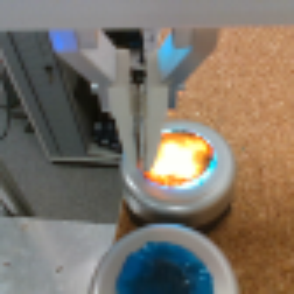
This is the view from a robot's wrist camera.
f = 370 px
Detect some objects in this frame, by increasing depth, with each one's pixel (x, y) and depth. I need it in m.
silver metal bowl: [201, 201]; 0.199 m
orange glowing object: [180, 159]; 0.210 m
grey metal cabinet: [29, 57]; 1.498 m

